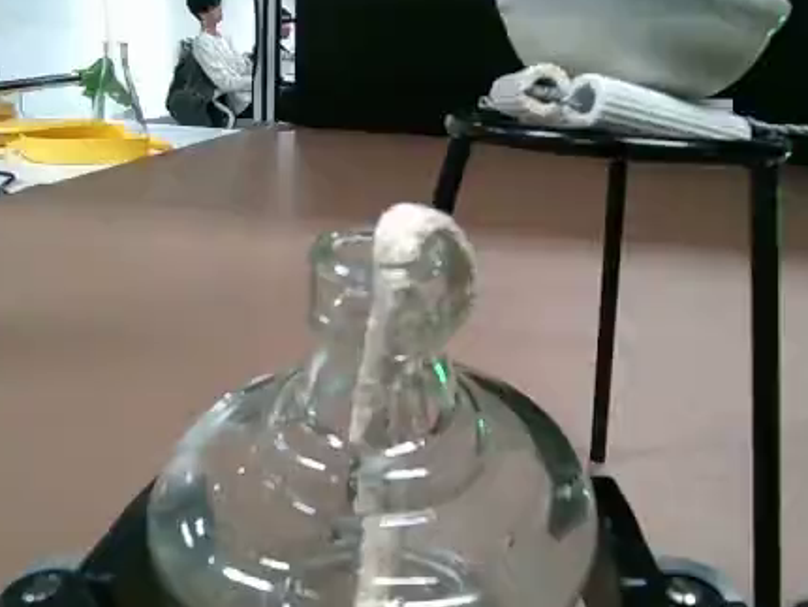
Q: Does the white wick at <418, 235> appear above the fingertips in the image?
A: yes
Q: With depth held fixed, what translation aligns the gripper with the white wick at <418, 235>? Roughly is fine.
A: right by 0.01 metres, up by 0.06 metres
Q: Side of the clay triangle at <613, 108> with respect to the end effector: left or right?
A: right
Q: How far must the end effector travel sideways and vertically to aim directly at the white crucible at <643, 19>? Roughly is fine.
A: right by 0.05 metres, up by 0.10 metres
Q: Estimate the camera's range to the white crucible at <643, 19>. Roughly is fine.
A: approx. 0.14 metres
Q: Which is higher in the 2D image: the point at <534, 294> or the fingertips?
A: the point at <534, 294>
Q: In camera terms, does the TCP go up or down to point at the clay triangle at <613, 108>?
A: up
